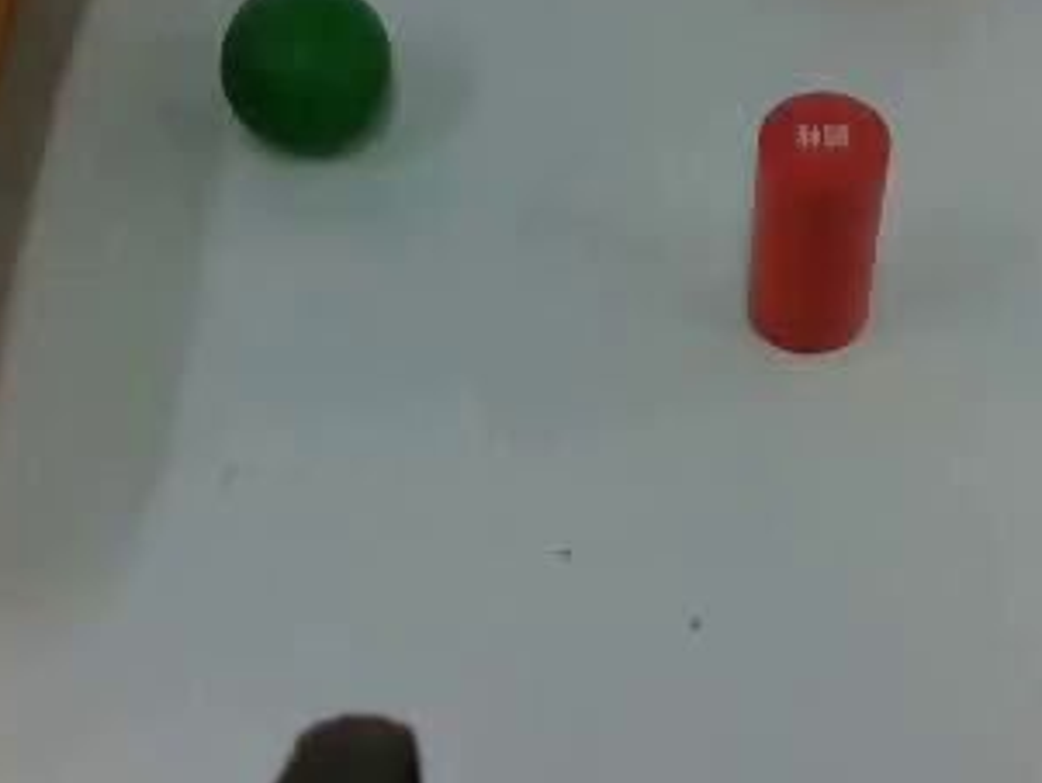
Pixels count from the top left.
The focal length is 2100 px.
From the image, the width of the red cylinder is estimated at 0.030 m.
